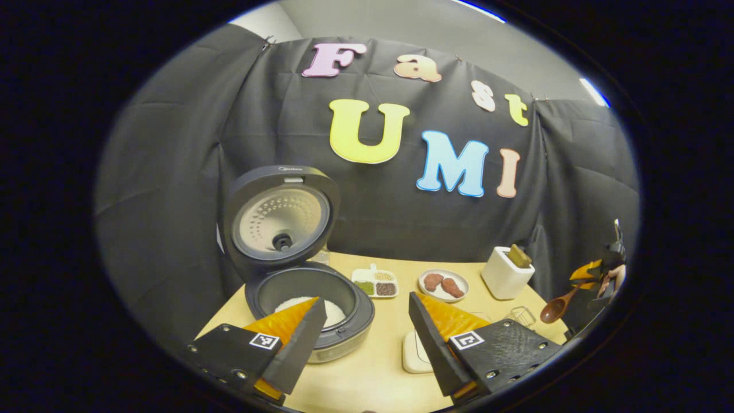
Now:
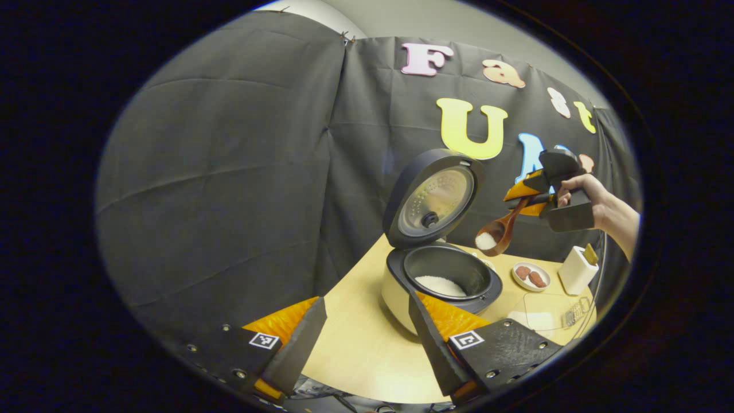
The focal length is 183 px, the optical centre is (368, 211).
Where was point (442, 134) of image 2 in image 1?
[330, 139]
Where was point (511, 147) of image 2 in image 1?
[414, 147]
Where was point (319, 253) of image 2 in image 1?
[225, 273]
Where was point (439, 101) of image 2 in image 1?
[332, 103]
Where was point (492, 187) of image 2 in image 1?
[388, 192]
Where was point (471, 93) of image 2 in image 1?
[371, 91]
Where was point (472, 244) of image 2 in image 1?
[376, 253]
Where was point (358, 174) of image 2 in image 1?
hidden
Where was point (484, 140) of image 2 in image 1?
[377, 142]
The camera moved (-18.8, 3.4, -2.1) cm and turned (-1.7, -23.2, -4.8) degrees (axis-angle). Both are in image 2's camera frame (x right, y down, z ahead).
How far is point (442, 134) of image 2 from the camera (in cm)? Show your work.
In image 1: (330, 139)
Lens distortion: too large to triangulate
Estimated depth: about 75.1 cm
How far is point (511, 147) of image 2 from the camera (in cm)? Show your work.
In image 1: (414, 147)
Lens distortion: too large to triangulate
Estimated depth: about 63.4 cm
